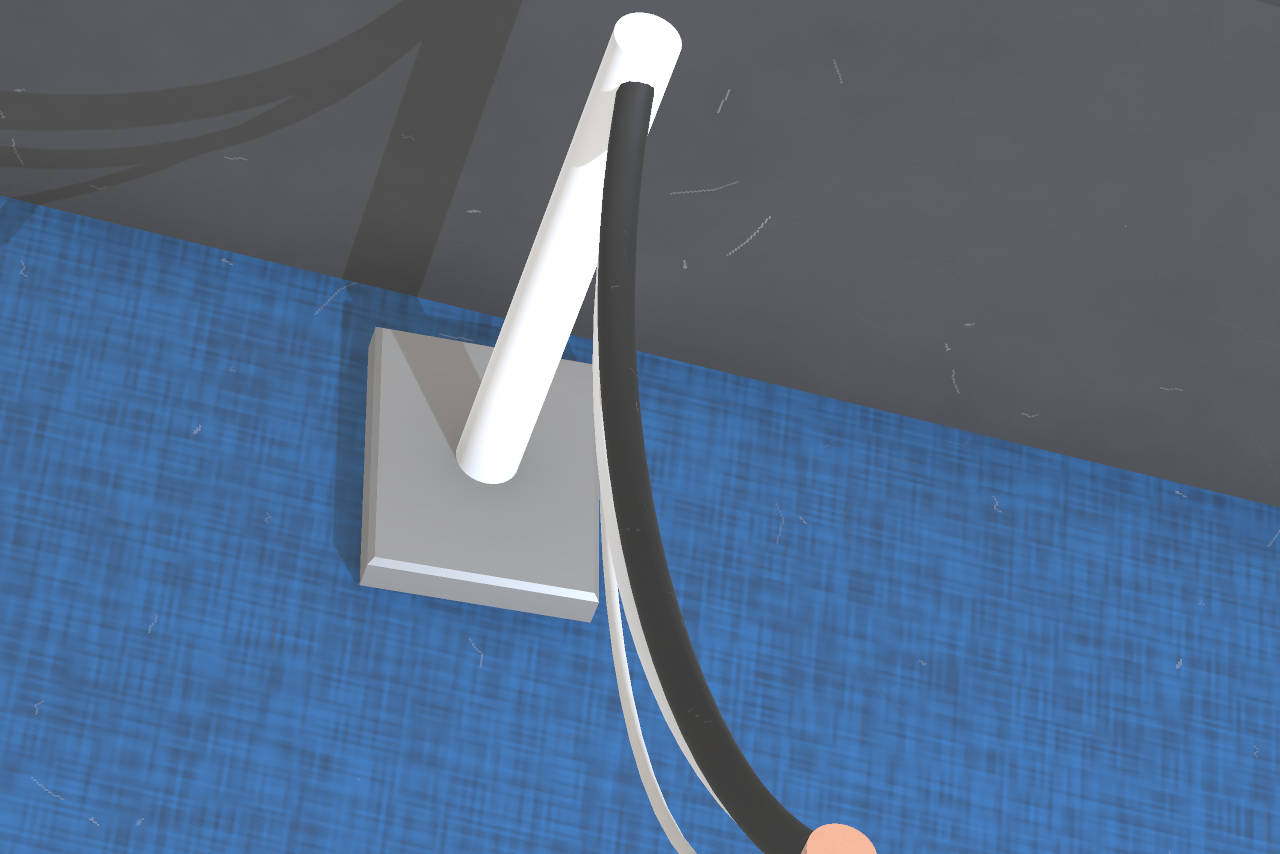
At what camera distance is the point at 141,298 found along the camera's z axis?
1.772 meters

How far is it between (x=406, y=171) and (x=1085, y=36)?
23.5 cm

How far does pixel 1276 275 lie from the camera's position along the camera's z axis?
69.41 inches

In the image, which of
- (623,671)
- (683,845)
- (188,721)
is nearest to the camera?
(683,845)

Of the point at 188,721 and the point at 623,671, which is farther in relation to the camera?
the point at 188,721

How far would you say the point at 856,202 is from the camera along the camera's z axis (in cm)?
175.3

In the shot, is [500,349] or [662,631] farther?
[500,349]

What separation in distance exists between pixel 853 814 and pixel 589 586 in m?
0.114

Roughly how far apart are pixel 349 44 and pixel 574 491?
16.6 cm

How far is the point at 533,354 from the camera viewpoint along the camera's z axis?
1.691 m

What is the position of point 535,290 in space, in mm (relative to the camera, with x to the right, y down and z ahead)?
(-33, -43, 1672)

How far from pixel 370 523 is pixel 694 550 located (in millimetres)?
117

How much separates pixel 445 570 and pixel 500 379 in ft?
0.213

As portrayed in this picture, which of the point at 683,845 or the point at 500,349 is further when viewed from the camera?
the point at 500,349

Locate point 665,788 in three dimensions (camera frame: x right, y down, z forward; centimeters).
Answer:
(0.8, 11.6, 169.7)

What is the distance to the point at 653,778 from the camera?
1419mm

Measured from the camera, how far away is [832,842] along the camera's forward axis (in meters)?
1.211

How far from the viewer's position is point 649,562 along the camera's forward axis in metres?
1.461

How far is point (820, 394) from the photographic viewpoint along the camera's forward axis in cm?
182.5

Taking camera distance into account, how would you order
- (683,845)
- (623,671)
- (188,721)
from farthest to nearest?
(188,721) → (623,671) → (683,845)

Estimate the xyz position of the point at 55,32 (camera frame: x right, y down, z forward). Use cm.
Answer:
(-19.1, -12.9, 172.5)

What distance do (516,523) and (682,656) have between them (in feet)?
1.095

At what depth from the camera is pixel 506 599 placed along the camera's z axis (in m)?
1.721
